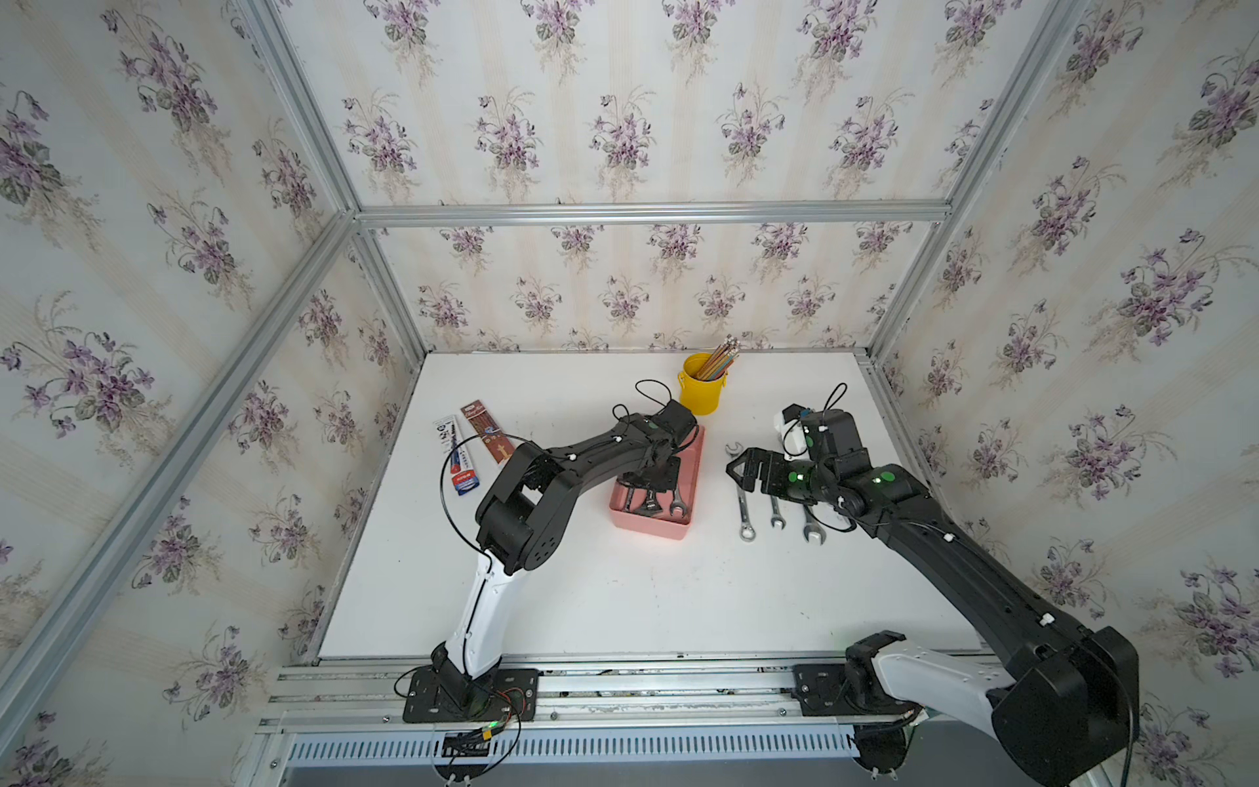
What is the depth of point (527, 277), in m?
1.109
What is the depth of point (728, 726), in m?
0.726
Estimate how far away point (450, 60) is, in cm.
78.8
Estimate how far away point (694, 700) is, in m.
0.749
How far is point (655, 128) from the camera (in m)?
0.873
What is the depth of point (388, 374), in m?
1.130
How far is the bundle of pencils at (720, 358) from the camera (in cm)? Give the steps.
Opposite edges: (706, 381), (734, 336)
True span: about 11.3 cm
Span in the image = sqrt((734 - 706)^2 + (381 - 336)^2) = 53 px
Focal length: about 480 px
Depth = focal length * true span / span in the image = 480 * 11.3 / 53 = 102.3 cm
